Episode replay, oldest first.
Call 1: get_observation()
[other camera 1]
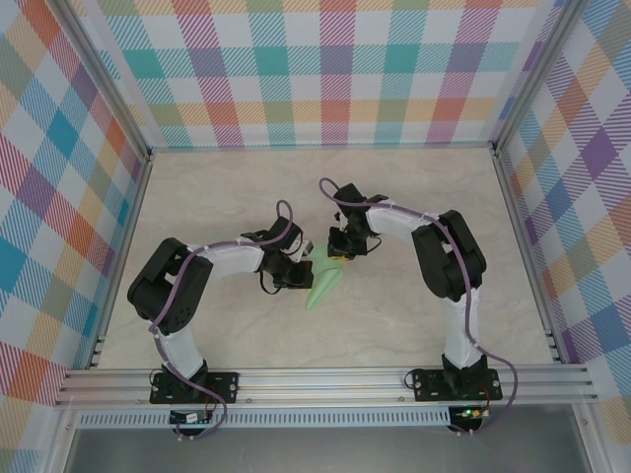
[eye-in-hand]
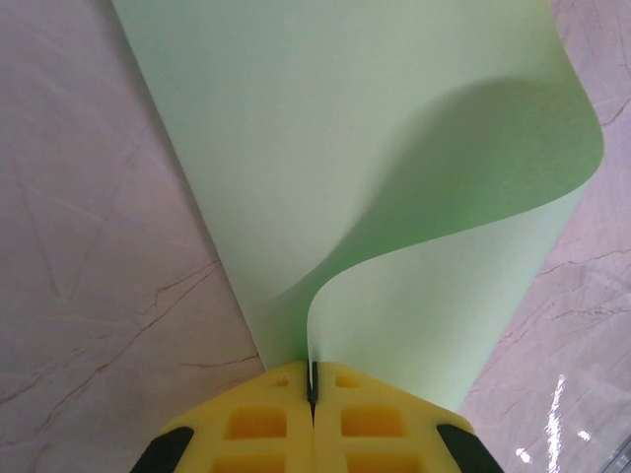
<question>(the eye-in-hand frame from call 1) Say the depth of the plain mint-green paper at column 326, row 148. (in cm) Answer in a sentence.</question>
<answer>Relative to the camera, the plain mint-green paper at column 326, row 148 sits at a depth of 7.9 centimetres.</answer>
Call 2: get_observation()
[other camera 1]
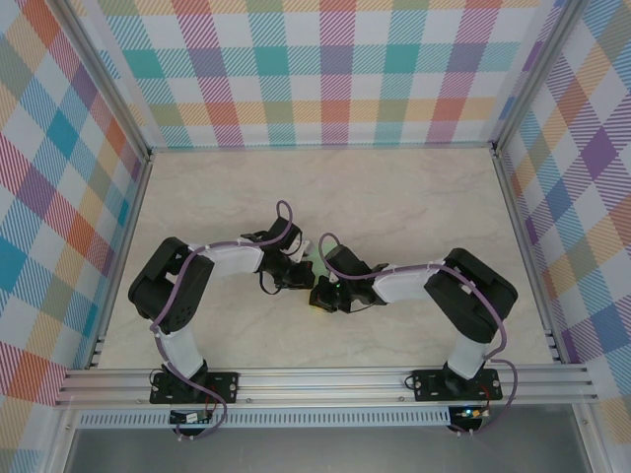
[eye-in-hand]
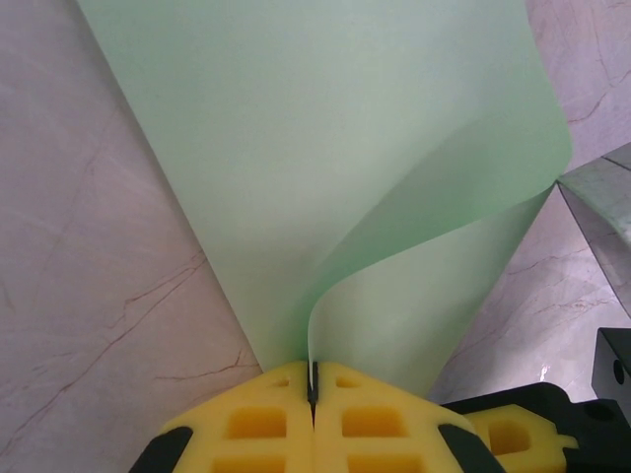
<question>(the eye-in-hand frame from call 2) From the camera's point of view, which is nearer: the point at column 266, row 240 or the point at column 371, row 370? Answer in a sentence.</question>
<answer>Of the point at column 266, row 240 and the point at column 371, row 370, the lower depth value goes to the point at column 266, row 240.</answer>
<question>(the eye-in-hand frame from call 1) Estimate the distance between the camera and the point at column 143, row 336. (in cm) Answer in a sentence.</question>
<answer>The camera sees the point at column 143, row 336 at a depth of 7.1 centimetres.</answer>
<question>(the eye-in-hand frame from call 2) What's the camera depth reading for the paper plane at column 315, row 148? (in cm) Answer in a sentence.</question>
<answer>The distance between the lens and the paper plane at column 315, row 148 is 7.7 centimetres.</answer>
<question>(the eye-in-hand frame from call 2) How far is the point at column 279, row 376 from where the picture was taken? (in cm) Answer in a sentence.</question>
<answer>Looking through the camera, the point at column 279, row 376 is about 8.1 centimetres away.</answer>
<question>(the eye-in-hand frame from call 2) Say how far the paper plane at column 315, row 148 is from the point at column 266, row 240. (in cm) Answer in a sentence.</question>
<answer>The real-world distance between the paper plane at column 315, row 148 and the point at column 266, row 240 is approximately 2.1 centimetres.</answer>
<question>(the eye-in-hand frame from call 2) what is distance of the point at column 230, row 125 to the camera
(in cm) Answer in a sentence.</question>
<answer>The point at column 230, row 125 appears at a camera distance of 6.7 centimetres.</answer>
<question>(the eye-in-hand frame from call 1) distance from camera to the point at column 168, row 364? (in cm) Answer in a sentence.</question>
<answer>In camera coordinates, the point at column 168, row 364 has a depth of 7.5 centimetres.</answer>
